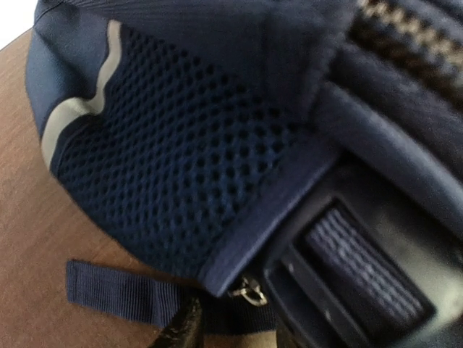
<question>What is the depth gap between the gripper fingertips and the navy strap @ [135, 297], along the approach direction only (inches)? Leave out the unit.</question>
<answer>0.5</answer>
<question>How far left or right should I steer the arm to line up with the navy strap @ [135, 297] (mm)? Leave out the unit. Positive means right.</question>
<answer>-55</answer>
